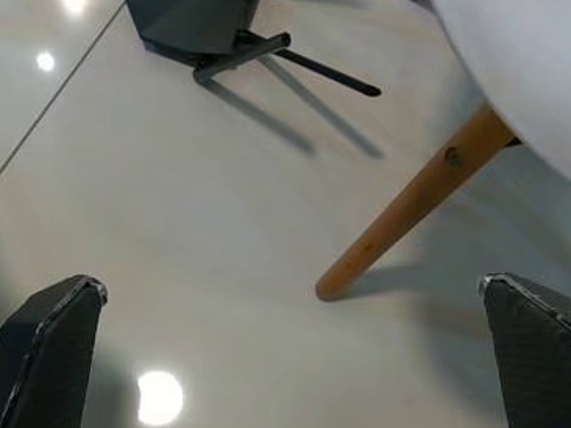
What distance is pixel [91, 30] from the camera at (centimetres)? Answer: Approximately 77 cm
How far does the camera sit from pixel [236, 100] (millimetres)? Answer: Approximately 742 mm
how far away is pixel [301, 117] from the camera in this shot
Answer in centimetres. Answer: Approximately 73 cm
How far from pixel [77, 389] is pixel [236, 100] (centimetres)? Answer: Approximately 67 cm
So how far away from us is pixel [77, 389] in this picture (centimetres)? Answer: Approximately 9 cm
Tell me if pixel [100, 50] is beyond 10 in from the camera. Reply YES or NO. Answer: YES
